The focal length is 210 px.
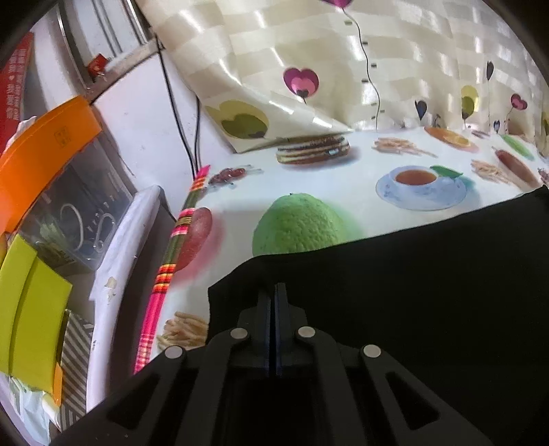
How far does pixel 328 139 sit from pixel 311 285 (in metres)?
0.202

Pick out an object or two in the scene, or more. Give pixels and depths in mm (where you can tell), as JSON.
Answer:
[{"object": "pink striped stick", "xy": [171, 254], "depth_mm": 188}, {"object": "fruit-print cloth", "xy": [343, 191], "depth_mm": 179}, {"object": "orange lid", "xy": [41, 151]}]

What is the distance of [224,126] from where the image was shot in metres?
0.207

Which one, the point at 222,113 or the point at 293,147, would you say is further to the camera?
the point at 293,147

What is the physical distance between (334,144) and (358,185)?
8.7cm

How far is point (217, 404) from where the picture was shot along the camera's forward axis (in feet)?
0.136

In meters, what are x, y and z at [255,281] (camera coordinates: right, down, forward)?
(-0.010, 0.030, 0.135)

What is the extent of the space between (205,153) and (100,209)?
0.187m

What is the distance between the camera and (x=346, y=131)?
0.799 ft

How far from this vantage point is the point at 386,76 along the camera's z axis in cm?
17.4

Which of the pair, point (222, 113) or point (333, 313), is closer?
point (333, 313)

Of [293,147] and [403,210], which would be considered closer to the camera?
[403,210]

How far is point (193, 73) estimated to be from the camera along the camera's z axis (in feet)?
0.438

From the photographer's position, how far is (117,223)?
0.889 feet

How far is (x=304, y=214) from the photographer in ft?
0.565

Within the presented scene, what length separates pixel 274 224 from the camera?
0.173 m

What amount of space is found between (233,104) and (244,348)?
19.6cm

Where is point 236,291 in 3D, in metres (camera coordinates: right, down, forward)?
(-0.022, 0.037, 0.135)
